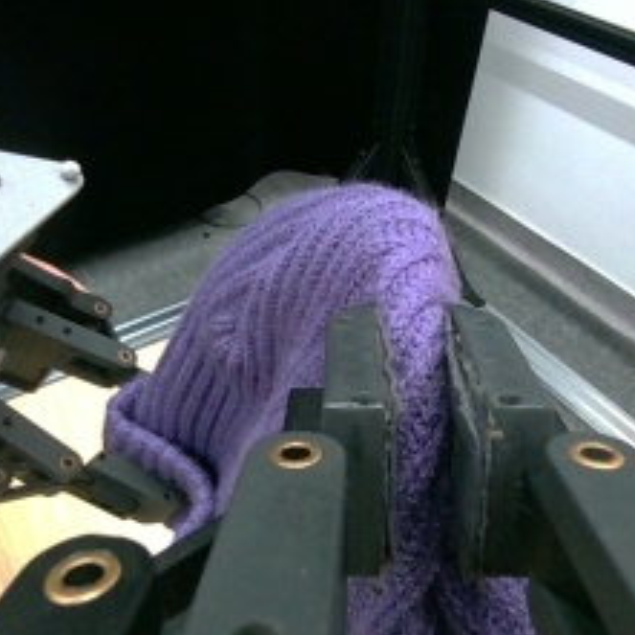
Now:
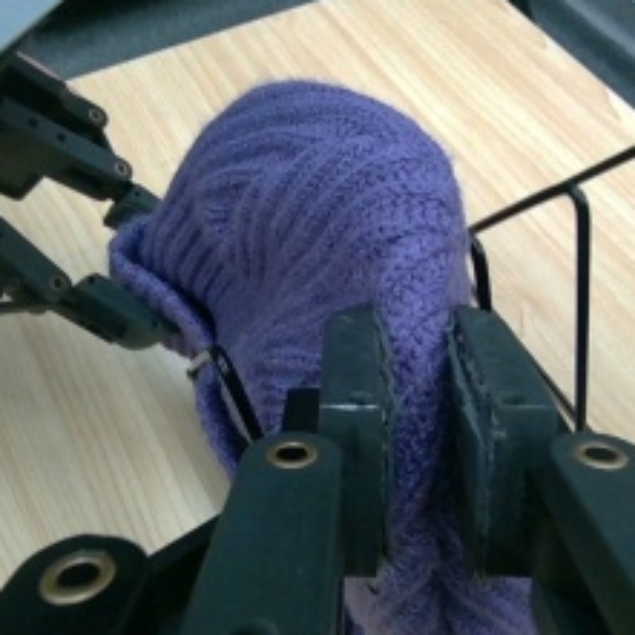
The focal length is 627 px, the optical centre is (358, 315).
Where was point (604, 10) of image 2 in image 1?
[517, 241]
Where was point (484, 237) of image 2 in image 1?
hidden
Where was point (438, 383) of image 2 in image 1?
moved
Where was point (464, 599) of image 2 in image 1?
moved
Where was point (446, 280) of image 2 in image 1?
moved
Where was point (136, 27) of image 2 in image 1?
[113, 270]
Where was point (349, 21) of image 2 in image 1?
hidden
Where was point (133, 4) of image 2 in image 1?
[112, 251]
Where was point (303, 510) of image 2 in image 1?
on the gripper
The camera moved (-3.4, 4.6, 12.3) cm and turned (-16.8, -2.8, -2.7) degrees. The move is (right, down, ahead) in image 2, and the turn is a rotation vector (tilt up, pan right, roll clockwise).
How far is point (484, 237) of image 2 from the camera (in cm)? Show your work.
In image 1: hidden, so can't triangulate
Depth ≈ 37.3 cm
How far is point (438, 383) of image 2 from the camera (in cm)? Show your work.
In image 1: it moved, so can't triangulate
Depth ≈ 9.5 cm
